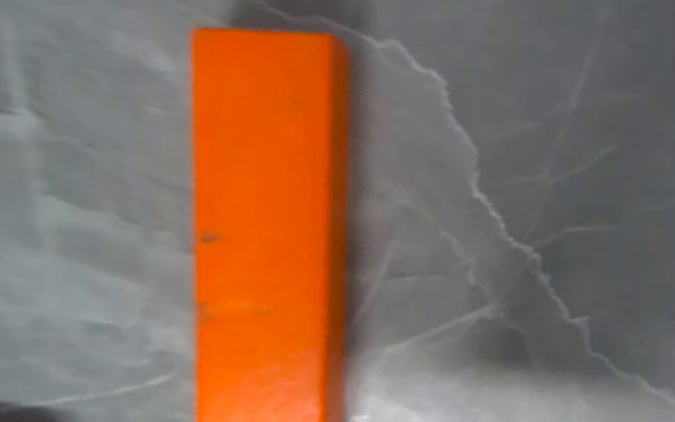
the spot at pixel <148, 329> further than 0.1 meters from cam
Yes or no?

Yes

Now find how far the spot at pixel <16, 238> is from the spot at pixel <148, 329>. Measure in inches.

Around 1.5 inches, point to point.

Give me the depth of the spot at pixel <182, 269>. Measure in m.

The spot at pixel <182, 269> sits about 0.144 meters away.

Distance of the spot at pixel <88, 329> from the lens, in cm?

15.2 centimeters.

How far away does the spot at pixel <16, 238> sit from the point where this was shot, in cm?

Looks like 15.5 centimeters.

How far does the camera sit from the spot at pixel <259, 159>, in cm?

The depth is 12.2 centimeters.

